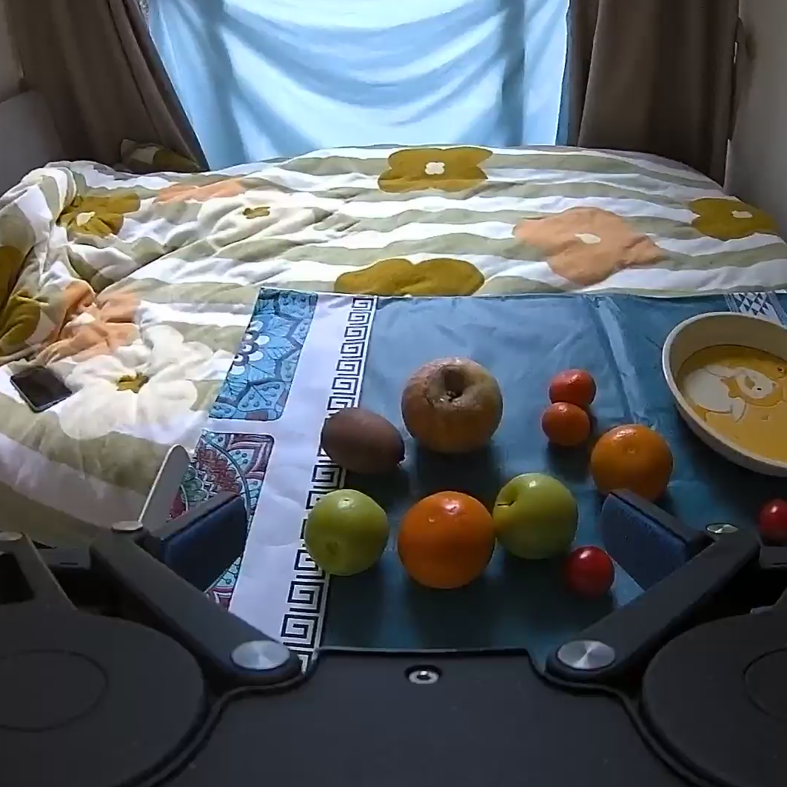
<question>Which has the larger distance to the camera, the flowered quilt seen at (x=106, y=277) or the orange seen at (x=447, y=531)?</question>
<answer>Of the two, the flowered quilt seen at (x=106, y=277) and the orange seen at (x=447, y=531), the farther is the flowered quilt.</answer>
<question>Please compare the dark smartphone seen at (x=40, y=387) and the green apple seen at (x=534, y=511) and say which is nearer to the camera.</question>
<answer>Between the dark smartphone seen at (x=40, y=387) and the green apple seen at (x=534, y=511), the one that comes first in depth is the green apple.</answer>
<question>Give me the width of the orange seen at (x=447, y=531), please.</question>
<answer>The orange seen at (x=447, y=531) has a width of 5.8 cm.</answer>
